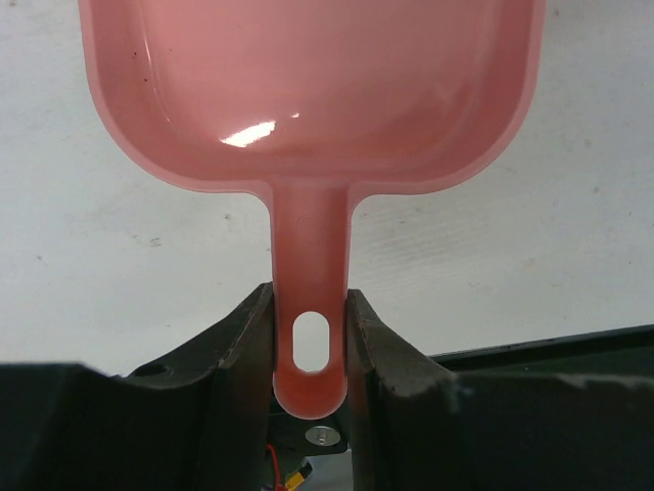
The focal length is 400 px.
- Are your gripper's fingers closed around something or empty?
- closed around a handle
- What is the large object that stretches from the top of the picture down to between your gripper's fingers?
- a pink scoop or dustpan-like tool with a handle
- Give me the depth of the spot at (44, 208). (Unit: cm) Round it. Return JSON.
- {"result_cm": 24}
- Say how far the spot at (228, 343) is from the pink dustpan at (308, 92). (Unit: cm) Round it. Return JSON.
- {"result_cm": 9}
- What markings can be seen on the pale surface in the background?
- It has scattered small dark specks and faint smudges.
